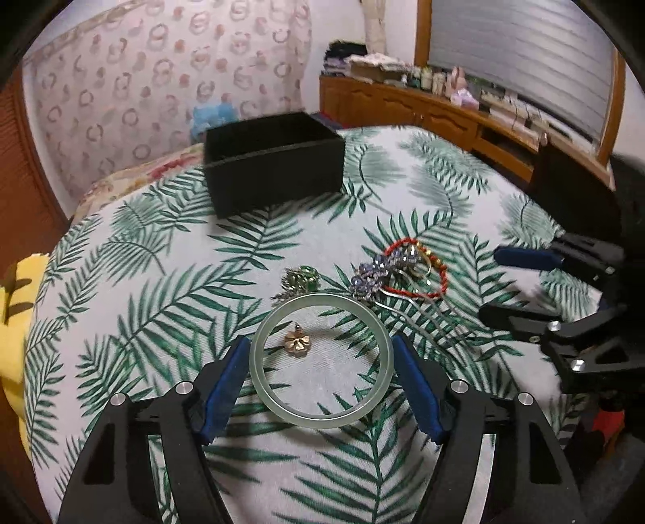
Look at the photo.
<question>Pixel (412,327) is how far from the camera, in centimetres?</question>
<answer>14.7 centimetres.</answer>
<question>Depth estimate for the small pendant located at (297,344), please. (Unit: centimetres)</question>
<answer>13.8 centimetres.</answer>
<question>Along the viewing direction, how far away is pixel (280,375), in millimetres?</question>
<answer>128 millimetres.</answer>
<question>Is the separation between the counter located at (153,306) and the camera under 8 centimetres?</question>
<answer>No.</answer>
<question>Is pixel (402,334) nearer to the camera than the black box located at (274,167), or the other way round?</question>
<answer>Pixel (402,334).</answer>
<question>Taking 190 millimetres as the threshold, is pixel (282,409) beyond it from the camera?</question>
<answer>No.</answer>
